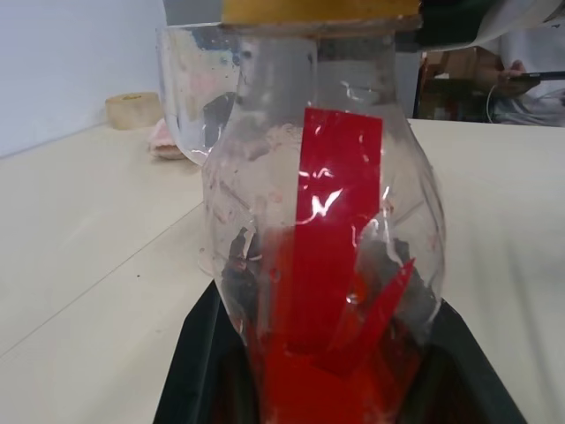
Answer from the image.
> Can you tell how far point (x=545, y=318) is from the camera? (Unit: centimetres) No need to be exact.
23cm
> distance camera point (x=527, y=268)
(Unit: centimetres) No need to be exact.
27cm
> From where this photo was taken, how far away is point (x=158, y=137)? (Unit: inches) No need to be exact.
21in
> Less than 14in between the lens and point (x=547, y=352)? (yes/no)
yes
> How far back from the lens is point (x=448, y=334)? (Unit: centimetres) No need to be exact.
7cm
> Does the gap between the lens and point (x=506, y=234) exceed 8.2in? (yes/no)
yes
